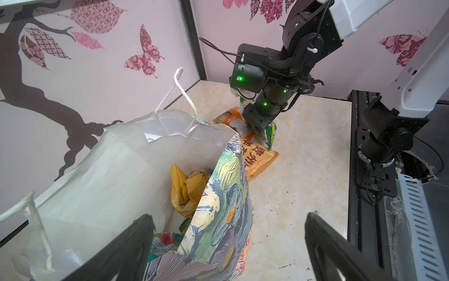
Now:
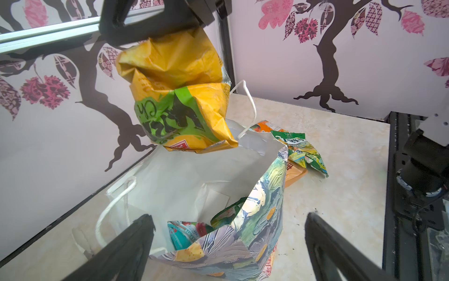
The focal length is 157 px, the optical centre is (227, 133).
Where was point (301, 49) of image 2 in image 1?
[269, 30]
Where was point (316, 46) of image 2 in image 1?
[283, 26]
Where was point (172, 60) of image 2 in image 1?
moved
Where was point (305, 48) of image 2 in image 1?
[272, 29]
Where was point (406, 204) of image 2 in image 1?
[366, 176]
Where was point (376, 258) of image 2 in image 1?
[342, 231]
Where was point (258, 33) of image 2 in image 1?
[224, 13]
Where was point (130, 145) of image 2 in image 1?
[85, 147]
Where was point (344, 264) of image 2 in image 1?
on the gripper
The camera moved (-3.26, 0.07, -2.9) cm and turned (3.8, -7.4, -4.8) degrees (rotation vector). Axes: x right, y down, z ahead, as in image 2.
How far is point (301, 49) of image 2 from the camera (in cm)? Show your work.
Same point in image 1: (269, 30)
Lens distortion: small, but non-square pixels can throw off triangulation
Depth by eye ~ 64.9 cm
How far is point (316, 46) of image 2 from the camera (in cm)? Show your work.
Same point in image 1: (283, 26)
Lens distortion: small, but non-square pixels can throw off triangulation
Depth by eye ~ 60.9 cm
